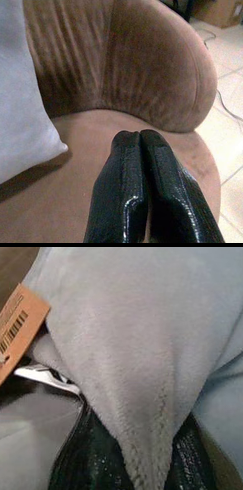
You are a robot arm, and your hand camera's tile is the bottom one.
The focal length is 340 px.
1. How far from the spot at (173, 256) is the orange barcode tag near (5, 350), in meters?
0.06 m.
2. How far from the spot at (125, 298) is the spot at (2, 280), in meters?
0.39 m.
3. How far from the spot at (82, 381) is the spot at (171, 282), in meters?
0.04 m.
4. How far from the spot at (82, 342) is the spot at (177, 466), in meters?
0.03 m.
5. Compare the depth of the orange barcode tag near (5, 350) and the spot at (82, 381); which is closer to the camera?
The spot at (82, 381).
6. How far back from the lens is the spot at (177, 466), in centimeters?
6 cm.
